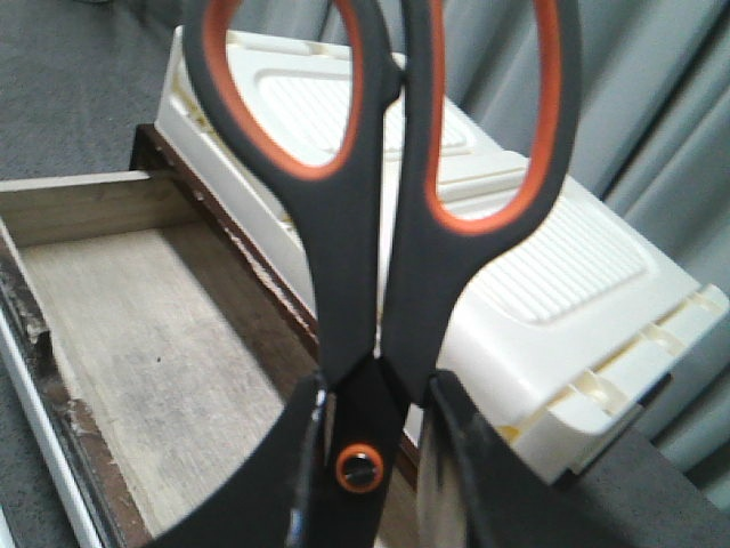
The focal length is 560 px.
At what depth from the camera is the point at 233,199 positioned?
341 millimetres

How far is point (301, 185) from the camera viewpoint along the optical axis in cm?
11.1

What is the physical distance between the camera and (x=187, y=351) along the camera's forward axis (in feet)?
1.177

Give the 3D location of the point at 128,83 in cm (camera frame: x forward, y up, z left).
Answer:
(86.2, 27.3, 36.9)

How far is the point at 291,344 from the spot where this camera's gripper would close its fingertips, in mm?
288

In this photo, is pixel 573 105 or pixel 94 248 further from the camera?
pixel 94 248

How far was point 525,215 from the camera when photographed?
11.2cm

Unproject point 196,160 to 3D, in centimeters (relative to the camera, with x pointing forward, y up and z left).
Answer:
(36.1, 6.5, 11.1)

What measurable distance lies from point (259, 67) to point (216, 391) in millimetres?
211

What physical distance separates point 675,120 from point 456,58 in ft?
1.002

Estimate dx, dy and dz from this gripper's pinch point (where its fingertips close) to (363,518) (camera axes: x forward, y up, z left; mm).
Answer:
(-7, -19, 2)

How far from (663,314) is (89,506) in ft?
1.008

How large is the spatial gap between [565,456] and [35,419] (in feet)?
0.753

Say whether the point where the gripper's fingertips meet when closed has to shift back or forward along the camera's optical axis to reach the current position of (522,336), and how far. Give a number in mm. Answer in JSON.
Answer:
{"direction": "forward", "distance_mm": 134}

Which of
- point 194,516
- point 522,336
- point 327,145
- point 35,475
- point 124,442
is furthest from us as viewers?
point 35,475

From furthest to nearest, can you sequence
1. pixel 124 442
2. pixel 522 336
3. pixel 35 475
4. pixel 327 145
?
pixel 35 475 > pixel 327 145 > pixel 124 442 > pixel 522 336

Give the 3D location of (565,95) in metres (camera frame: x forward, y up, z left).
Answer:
(0.110, 0.033, -0.038)

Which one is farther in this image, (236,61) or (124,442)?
(236,61)

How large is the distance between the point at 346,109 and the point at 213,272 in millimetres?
156

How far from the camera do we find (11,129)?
26.21 inches

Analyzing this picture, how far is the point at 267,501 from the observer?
0.228 ft

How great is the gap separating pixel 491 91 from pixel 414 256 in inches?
29.24

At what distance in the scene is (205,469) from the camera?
0.305m

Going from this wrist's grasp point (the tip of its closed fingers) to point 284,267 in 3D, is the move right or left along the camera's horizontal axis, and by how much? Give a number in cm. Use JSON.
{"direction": "left", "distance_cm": 4.9}

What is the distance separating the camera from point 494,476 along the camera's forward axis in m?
0.075

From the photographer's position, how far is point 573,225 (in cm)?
37.0

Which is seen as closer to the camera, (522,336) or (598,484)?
(522,336)
